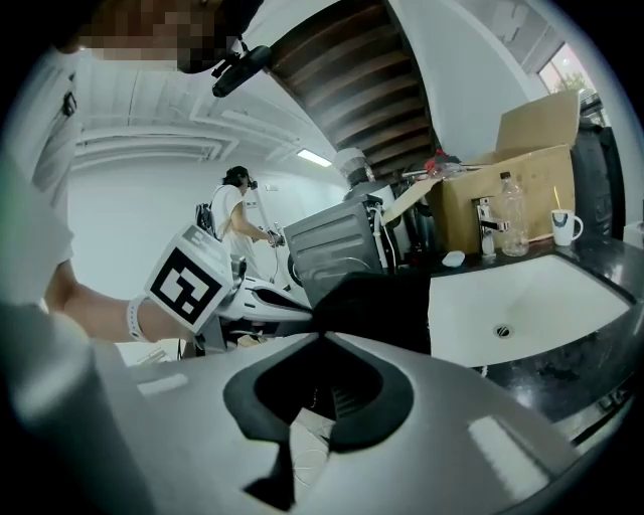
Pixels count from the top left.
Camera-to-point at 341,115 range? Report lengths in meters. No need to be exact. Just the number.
1.3
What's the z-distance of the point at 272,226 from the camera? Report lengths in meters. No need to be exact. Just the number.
2.5
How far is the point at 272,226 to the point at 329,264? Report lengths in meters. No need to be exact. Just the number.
1.9
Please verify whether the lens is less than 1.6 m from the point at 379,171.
no
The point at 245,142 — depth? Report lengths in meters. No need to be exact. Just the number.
1.8
